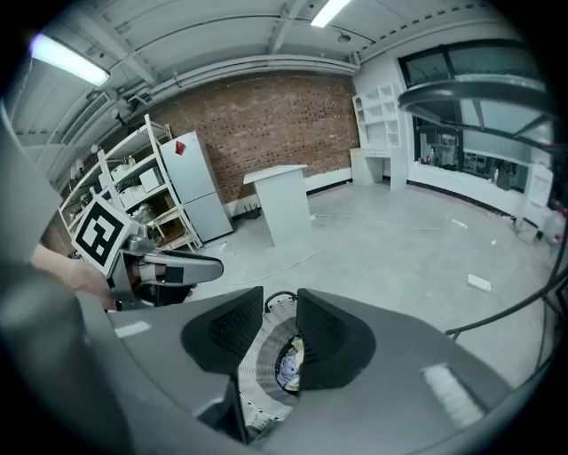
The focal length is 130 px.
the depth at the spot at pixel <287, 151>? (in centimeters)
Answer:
That's 226.0 cm.
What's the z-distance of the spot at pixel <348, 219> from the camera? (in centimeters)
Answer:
Maybe 152.5 cm.
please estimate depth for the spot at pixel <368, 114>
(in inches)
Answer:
Somewhere near 76.1 in.
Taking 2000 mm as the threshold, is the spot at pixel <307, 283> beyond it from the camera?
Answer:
No.
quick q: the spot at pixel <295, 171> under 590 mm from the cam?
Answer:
No.
